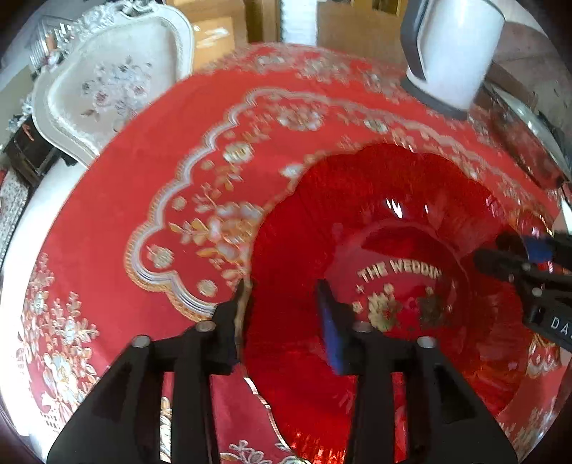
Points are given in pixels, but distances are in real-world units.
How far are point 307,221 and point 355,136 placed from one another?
0.132 metres

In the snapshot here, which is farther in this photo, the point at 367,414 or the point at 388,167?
the point at 388,167

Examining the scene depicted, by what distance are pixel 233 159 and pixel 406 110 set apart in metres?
0.238

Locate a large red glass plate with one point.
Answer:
(393,213)

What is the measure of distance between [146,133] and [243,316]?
25.4 centimetres

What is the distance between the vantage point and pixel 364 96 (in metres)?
0.241

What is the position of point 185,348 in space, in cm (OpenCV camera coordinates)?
(-3.4, 3.9, 6.3)

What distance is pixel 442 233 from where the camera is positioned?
0.140 m

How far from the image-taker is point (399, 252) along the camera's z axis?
5.43 inches

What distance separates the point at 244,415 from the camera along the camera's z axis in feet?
0.308

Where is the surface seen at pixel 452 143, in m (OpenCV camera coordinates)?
(0.217, -0.116, 0.204)

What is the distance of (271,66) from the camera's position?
291 mm

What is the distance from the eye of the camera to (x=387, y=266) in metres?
0.134

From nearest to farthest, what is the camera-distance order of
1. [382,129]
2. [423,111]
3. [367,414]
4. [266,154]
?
[367,414] → [266,154] → [382,129] → [423,111]

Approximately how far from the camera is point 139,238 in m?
0.148

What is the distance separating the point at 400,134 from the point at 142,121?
328 mm

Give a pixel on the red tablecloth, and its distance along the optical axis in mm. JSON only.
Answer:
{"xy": [142, 178], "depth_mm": 177}

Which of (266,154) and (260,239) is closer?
(260,239)

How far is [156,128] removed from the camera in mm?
217
